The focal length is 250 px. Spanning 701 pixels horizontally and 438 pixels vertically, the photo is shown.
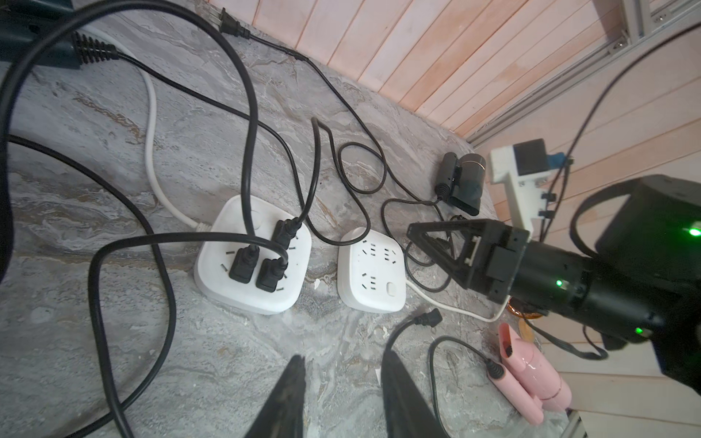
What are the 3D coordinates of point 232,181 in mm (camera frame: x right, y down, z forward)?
(-123, -44, 272)

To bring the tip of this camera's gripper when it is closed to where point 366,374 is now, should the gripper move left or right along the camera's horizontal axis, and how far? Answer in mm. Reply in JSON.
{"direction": "right", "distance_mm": 27}

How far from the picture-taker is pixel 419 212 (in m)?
0.464

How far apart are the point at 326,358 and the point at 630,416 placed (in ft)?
2.377

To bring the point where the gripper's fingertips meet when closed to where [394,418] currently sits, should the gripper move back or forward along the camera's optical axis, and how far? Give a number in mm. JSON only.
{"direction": "back", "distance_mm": 21}

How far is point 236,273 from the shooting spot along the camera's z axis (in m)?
0.210

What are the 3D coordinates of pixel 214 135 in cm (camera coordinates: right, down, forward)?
(-14.6, -9.3, 27.7)

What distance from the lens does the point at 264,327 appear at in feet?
0.793

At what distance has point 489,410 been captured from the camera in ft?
1.303

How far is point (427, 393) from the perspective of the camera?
0.334m

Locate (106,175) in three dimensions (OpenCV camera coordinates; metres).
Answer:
(-0.203, -0.039, 0.209)

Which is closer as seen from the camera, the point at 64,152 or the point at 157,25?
the point at 64,152

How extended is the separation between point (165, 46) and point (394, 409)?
382mm

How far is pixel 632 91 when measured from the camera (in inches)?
21.25

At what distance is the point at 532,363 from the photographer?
421mm

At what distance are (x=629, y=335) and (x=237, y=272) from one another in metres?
0.319

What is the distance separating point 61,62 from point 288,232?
0.732 feet

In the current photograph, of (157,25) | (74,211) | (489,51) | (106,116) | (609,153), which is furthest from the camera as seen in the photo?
(609,153)

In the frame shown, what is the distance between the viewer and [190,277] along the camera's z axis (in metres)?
0.221

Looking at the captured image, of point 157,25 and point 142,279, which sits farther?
point 157,25

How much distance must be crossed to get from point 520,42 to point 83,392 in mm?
806

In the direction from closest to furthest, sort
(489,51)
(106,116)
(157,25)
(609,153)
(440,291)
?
1. (106,116)
2. (157,25)
3. (440,291)
4. (489,51)
5. (609,153)

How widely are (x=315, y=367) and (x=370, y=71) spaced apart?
513mm

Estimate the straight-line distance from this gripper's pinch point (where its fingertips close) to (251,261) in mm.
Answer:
146

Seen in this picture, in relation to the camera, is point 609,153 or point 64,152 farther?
point 609,153

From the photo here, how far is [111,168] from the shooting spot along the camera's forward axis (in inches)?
8.37

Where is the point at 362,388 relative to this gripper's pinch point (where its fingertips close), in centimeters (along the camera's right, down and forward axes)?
(2.1, 12.5, 18.4)
